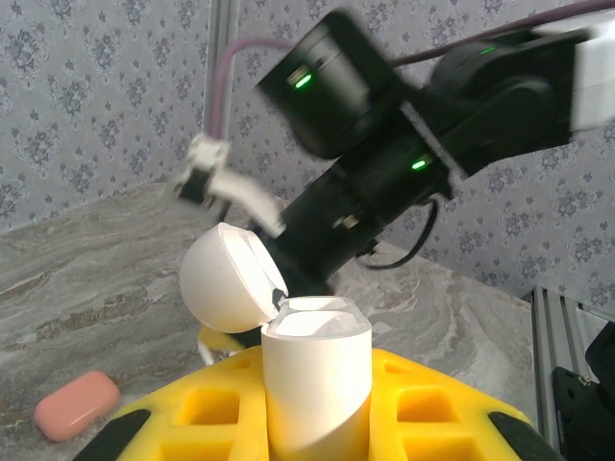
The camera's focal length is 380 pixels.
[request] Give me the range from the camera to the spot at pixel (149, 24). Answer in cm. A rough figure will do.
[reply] Approximately 63 centimetres.
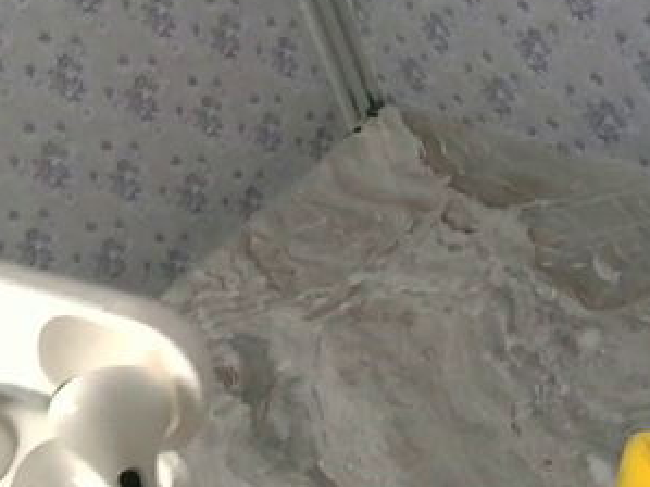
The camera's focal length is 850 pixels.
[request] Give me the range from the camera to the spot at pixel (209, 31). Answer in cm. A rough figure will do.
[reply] Approximately 87 centimetres.
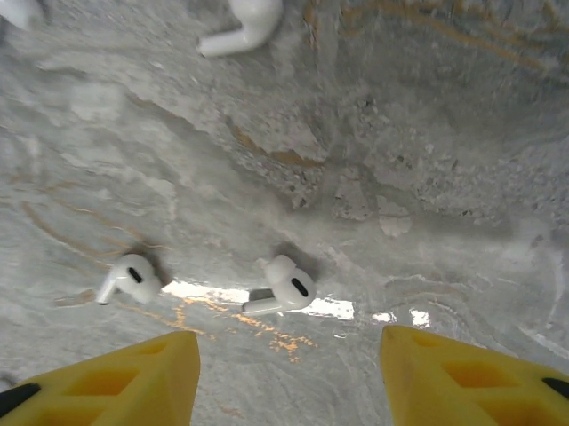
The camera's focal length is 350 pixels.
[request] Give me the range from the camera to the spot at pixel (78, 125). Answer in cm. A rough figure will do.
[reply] Approximately 14 centimetres.
